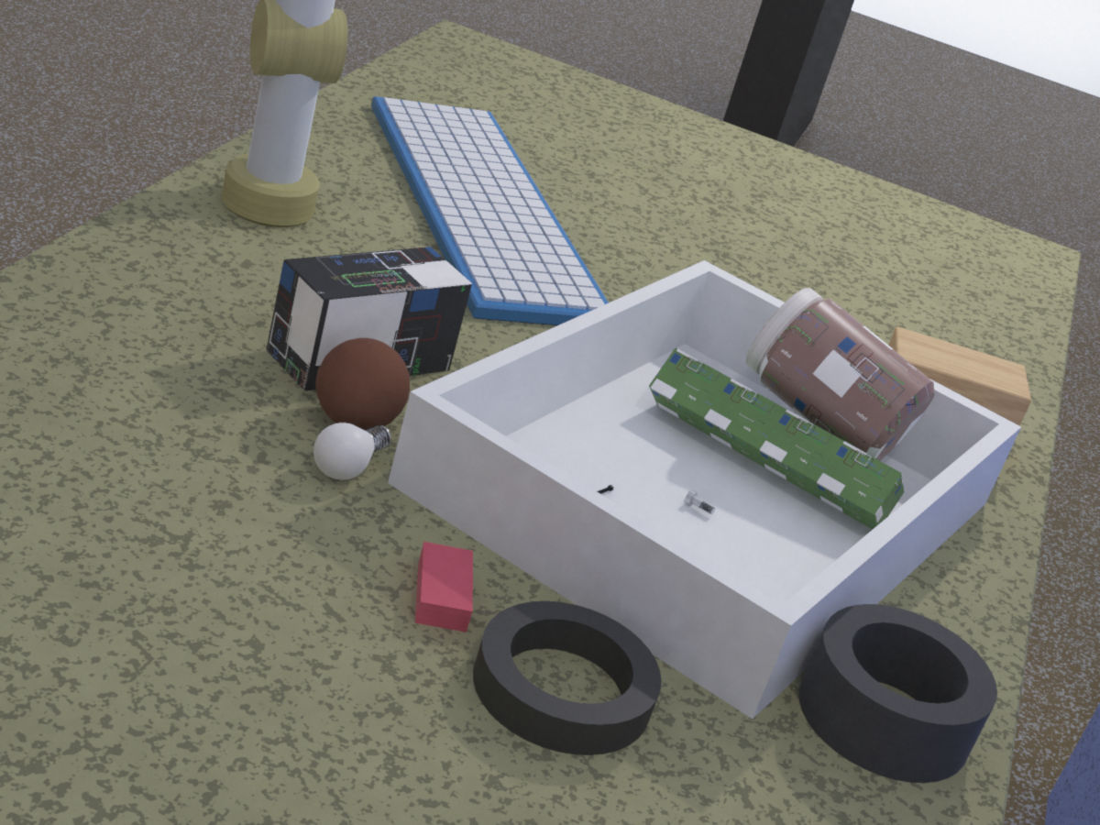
**Question:** The roll of tape at <888, 717> less wide than 0.07 m?
(A) Yes (B) No
**Answer:** (B)

**Question:** What's the depth of the block at <445, 587> in this frame?
(A) 1.043 m (B) 6.426 m (C) 1.913 m (D) 3.506 m
**Answer:** (A)

**Question:** How wide is the block at <445, 587> from the gripper's point of view?
(A) 0.011 m (B) 0.019 m (C) 0.063 m (D) 0.035 m
**Answer:** (D)

**Question:** In this picture, how far from the camera is the roll of tape at <888, 717>?
(A) 1.002 m (B) 0.462 m
**Answer:** (A)

